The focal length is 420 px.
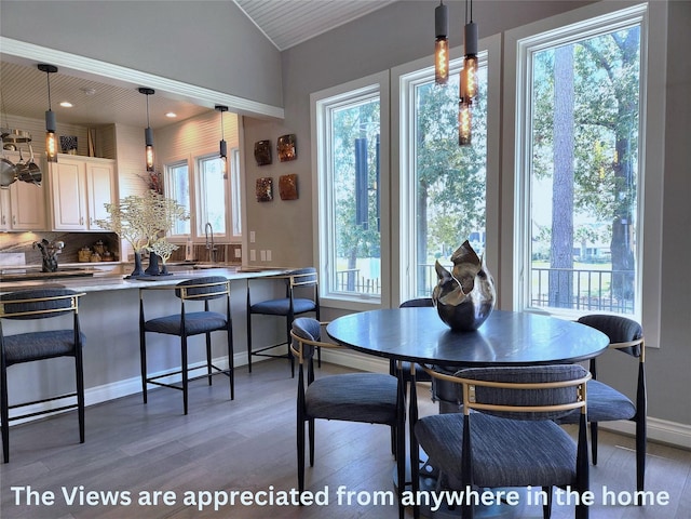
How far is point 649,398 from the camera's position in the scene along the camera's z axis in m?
2.50

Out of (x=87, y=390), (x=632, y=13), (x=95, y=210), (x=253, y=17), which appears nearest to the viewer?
(x=632, y=13)

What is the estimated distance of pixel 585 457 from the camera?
1286 mm

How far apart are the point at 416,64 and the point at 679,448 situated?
10.2ft

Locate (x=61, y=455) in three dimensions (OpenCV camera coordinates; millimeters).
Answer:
(-1645, 1133, 2404)

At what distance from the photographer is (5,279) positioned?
172 inches

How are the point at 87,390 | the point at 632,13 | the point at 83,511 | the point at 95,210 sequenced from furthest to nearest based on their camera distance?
the point at 95,210 → the point at 87,390 → the point at 632,13 → the point at 83,511

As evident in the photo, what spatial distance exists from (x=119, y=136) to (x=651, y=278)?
6929mm

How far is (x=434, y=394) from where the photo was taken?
6.34 ft

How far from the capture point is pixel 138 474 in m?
2.19

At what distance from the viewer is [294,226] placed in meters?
4.41

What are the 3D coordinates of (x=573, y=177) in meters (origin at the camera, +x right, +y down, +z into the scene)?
(1.53, -0.54, 2.78)

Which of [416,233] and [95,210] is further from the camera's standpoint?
[95,210]

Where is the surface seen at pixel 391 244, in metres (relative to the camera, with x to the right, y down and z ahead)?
(0.40, -0.13, 3.62)

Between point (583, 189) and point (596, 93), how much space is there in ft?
2.01

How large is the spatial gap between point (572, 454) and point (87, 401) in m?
3.21

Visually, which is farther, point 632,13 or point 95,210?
point 95,210

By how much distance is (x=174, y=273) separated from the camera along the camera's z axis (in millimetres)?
4184

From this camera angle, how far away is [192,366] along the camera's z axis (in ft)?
12.4

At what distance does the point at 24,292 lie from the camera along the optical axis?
2.34 metres

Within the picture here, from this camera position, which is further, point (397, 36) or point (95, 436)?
point (397, 36)

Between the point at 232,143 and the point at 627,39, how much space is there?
4.38m

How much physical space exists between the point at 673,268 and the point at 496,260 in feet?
3.34
